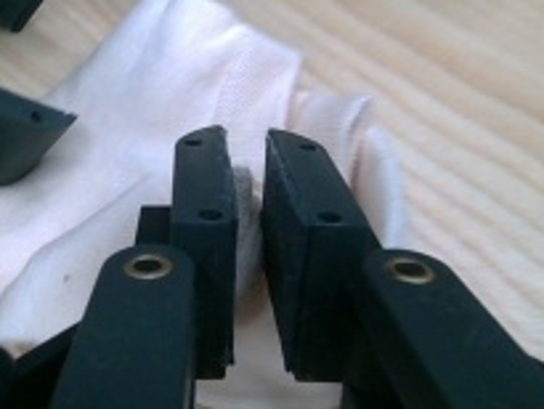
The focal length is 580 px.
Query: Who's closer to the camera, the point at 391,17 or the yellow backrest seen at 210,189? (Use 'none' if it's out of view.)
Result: none
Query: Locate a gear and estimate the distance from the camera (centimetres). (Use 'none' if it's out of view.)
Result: none
Query: Locate a cream sock and estimate the distance from the camera (centimetres). (Use 'none' if it's out of view.)
Result: 168,81, 11.2 centimetres
